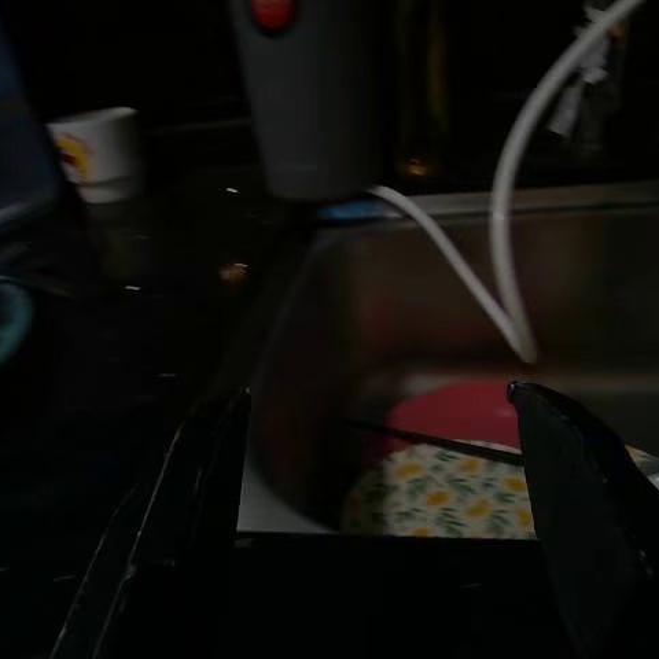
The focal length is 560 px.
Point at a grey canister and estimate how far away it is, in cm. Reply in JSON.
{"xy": [306, 51], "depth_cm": 43.0}
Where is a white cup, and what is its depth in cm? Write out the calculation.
Location: (96, 143)
Edges: (61, 163), (139, 150)
Apparent size = √((139 - 61)² + (163 - 150)²) = 79 px
Physical size ≈ 7.7 cm
Depth = focal length · physical size / apparent size = 560 · 7.7 / 79 = 54.6 cm
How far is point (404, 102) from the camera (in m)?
0.50
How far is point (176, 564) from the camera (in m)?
0.07
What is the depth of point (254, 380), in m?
0.31
